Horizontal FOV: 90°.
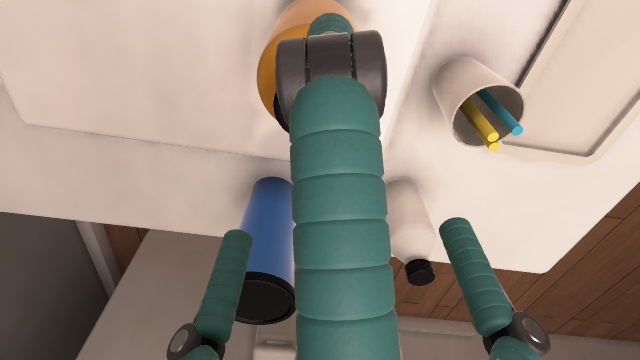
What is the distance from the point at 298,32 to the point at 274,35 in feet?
0.066

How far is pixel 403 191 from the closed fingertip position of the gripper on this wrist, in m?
0.276

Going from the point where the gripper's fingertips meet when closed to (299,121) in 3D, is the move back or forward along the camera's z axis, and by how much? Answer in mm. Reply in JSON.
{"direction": "back", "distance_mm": 88}

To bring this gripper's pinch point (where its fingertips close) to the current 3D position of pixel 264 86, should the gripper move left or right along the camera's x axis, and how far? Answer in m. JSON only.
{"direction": "left", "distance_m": 0.044}

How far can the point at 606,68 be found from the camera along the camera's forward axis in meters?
0.320

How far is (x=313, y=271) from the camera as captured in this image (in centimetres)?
4.1

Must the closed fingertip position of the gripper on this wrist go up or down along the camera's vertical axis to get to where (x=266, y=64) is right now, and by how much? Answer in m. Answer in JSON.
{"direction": "up", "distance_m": 0.072}

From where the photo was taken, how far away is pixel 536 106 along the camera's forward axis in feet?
1.136

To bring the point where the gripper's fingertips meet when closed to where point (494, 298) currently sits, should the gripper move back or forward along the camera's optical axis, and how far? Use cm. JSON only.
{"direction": "back", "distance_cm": 2.0}

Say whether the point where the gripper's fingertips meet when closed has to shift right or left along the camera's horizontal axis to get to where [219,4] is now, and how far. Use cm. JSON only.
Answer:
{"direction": "left", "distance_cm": 9.2}

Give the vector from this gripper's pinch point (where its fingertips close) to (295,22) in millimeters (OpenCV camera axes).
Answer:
(-23, -97, 63)

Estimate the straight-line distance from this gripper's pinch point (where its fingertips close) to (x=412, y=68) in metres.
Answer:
0.214

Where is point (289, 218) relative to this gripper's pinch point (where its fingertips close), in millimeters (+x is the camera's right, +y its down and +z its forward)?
(-43, 42, 236)

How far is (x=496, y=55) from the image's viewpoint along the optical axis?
0.316 meters

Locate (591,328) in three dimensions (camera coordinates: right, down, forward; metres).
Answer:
(2.079, 1.137, 2.467)

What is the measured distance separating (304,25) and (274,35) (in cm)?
2.2

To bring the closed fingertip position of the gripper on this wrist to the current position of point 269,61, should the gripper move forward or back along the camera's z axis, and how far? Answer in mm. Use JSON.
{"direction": "forward", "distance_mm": 63}

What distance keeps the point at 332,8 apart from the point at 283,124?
0.104 metres

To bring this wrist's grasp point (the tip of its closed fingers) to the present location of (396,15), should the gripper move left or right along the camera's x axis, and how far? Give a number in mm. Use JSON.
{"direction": "right", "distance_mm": 56}

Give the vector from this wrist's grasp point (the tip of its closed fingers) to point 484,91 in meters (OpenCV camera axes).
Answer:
(0.137, -0.080, 0.152)
